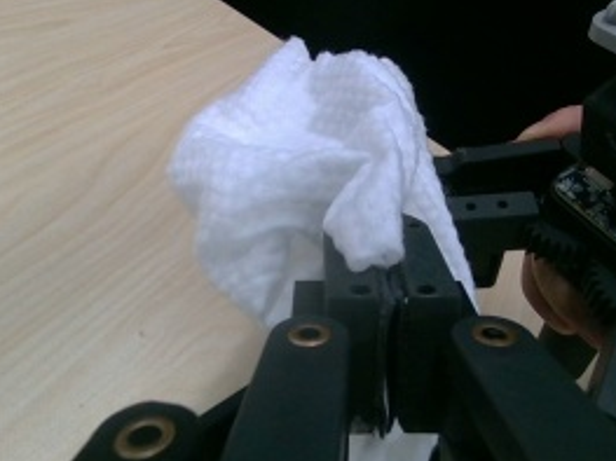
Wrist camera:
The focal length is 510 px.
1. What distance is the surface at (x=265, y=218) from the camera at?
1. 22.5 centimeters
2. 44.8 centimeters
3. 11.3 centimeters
3
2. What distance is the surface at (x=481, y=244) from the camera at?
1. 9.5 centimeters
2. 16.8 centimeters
2
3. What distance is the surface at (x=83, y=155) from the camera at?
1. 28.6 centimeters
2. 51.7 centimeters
1
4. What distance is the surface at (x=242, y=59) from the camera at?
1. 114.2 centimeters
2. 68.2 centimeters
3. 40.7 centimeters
3
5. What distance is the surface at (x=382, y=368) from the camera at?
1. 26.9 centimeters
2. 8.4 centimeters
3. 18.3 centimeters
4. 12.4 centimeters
2
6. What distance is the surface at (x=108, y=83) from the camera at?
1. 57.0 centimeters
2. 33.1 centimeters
2
